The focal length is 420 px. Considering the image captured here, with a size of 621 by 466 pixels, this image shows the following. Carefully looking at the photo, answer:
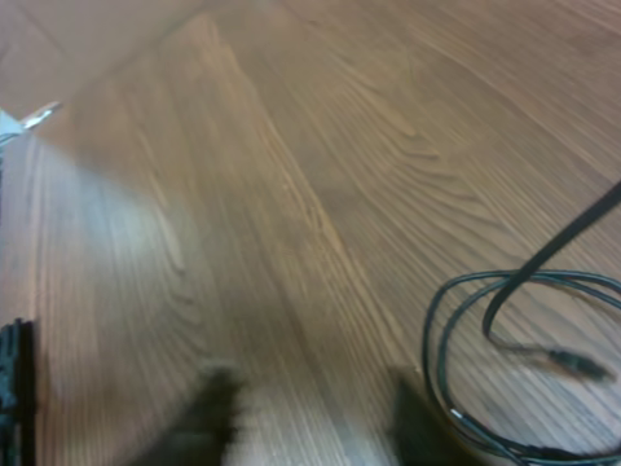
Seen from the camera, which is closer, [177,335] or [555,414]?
[555,414]

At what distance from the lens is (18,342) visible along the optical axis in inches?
18.52

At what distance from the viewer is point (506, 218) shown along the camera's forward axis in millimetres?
355

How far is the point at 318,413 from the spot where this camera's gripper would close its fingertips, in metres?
0.265

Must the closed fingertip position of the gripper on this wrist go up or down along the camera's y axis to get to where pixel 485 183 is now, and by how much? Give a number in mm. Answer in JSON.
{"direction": "up", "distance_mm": 80}

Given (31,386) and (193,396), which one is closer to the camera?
(193,396)

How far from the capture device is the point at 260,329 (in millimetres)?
390

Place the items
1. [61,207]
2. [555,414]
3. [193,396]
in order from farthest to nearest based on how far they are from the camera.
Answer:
[61,207] > [193,396] > [555,414]

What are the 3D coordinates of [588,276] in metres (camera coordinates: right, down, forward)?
(0.209, 0.033, 0.308)

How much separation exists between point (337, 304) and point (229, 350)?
0.360ft

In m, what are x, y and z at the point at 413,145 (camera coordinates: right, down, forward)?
(0.105, -0.089, 0.425)

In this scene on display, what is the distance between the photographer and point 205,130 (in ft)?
1.838

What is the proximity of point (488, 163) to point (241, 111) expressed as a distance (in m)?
0.319

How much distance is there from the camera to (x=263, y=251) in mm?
431

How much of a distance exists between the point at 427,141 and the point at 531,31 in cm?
17.2

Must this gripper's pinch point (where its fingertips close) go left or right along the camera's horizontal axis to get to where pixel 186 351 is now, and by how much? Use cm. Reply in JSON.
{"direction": "left", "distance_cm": 12.1}

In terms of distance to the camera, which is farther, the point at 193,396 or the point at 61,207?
the point at 61,207

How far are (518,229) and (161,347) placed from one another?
352 mm

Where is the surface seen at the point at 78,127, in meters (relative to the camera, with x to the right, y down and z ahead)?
(-0.376, -0.171, 0.683)

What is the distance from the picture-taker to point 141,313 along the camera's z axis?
451 mm

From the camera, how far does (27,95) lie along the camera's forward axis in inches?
28.45

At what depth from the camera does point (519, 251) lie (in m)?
0.338

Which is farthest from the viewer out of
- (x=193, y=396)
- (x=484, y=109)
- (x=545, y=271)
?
(x=484, y=109)

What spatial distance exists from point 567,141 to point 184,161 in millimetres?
431

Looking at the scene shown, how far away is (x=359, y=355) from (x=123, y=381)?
242mm

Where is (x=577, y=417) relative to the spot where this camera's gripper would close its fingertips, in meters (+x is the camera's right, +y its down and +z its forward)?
(0.176, 0.088, 0.178)

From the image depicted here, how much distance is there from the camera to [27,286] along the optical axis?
544 millimetres
